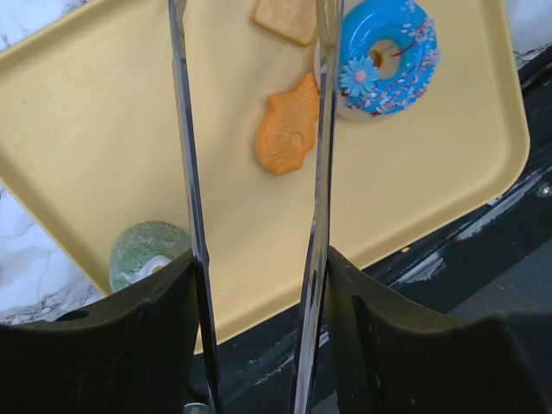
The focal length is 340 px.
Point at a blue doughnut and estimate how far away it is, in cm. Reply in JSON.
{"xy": [401, 21], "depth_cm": 17.5}
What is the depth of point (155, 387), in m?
0.087
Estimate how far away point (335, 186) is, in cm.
23.5
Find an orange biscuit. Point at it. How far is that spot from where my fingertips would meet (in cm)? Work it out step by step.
Where the fingertips would meet: pixel (263, 253), depth ~ 14.9 cm
Orange biscuit: pixel (285, 141), depth ~ 20.2 cm
Forward = object depth - fingertip depth = 20.2 - 14.9 = 5.3 cm
Right of the fingertips ~ 1.0 cm
Down from the fingertips ~ -6.0 cm
Distance = sqrt(forward**2 + right**2 + down**2) = sqrt(5.3**2 + 1.0**2 + (-6.0)**2) = 8.1 cm
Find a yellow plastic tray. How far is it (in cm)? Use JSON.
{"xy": [90, 161], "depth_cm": 20.5}
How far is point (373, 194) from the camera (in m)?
0.242
